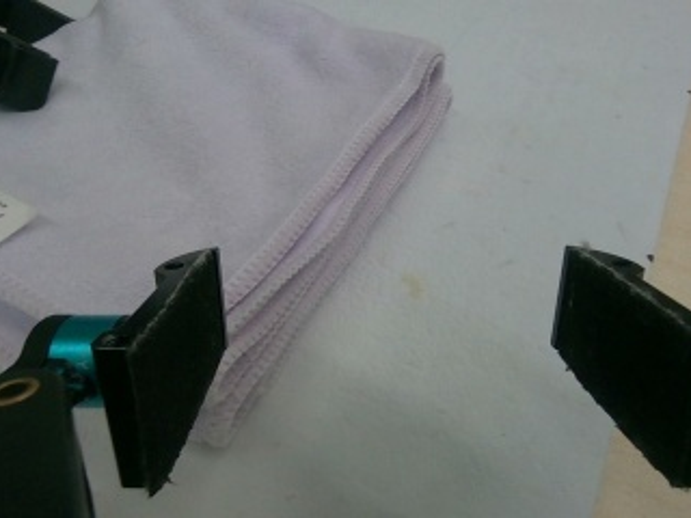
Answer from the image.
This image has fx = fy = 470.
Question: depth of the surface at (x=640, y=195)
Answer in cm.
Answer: 19.6 cm

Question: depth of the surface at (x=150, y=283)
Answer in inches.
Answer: 6.1 in

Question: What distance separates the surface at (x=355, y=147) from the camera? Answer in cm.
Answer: 17.4 cm

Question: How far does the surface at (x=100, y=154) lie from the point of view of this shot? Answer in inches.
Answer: 7.8 in

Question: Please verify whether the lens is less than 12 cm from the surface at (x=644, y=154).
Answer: no

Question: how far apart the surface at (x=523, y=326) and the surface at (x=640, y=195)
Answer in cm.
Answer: 8.9 cm

